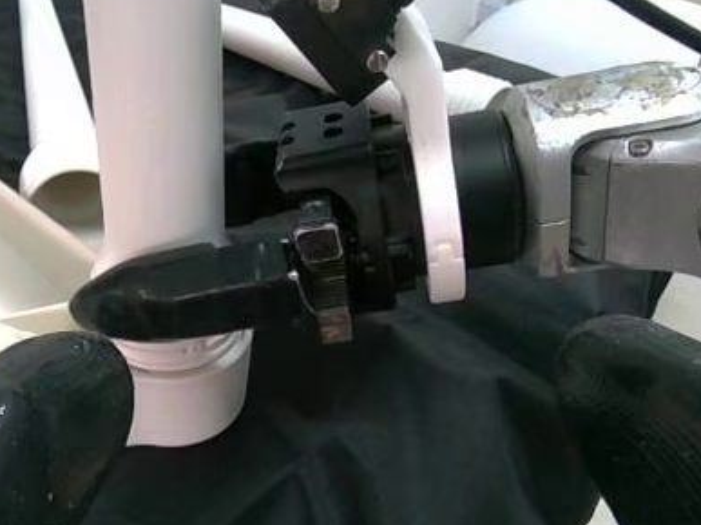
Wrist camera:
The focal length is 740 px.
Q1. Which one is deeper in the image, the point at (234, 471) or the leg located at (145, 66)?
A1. The point at (234, 471)

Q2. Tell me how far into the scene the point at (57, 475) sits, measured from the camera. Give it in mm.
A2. Roughly 73 millimeters

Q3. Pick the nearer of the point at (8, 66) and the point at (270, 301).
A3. The point at (270, 301)

